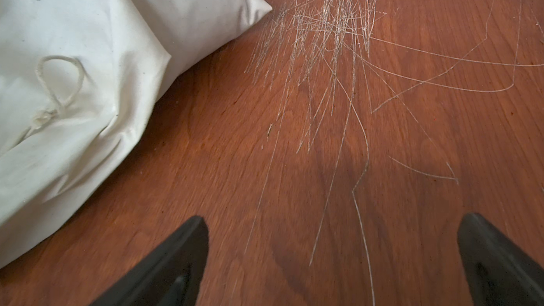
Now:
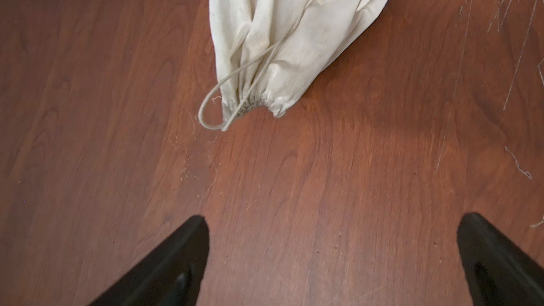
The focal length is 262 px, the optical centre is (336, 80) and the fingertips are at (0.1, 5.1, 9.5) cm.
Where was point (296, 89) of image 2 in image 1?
out of view
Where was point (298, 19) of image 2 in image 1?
[5, 151]
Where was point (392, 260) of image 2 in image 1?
out of view
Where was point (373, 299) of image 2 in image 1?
out of view
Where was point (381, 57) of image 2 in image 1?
[159, 198]
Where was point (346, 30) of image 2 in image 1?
[65, 163]
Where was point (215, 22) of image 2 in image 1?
out of view
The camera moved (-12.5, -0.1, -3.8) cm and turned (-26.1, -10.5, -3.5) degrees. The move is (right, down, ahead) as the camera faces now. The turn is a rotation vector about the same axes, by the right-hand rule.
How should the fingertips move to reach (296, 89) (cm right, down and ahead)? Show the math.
Same point in image 1: out of view, so can't triangulate
Depth ≈ 20.6 cm
Right of the camera = (x - centre x) · depth / focal length = (296 - 336) · 20.6 / 262 = -3.1 cm
Down from the camera = (y - centre y) · depth / focal length = (89 - 80) · 20.6 / 262 = 0.7 cm
Offset = (right, down, depth) - fingertips = (-3.1, 0.7, 20.6) - (0.1, 5.1, 9.5) = (-3.2, -4.4, 11.1) cm
Would closing now pinch that exact spot? no
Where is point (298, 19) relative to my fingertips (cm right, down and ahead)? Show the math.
Same point in image 1: (5, 151)
Lens distortion: small
With the camera's turn undone = (5, 151) rotated by (26.1, 10.5, 3.5) degrees = (107, 12)
Disparity in x = 107 - 298 = -191 px
Pixels from centre = 107 - 336 = -229 px
Depth = (focal length · move right - pixels from centre · move ahead) / disparity = (262 · (-12.5) - (-229) · (-3.8)) / (-191) = (-3275 - 870.2) / (-191) = -4145.2 / (-191) = 21.7 cm
Right of the camera ≈ -3.1 cm
Down from the camera ≈ -4.7 cm
Offset = (right, down, depth) - fingertips = (-3.1, -4.7, 21.7) - (0.1, 5.1, 9.5) = (-3.2, -9.8, 12.2) cm
Would closing now pinch that exact spot? no
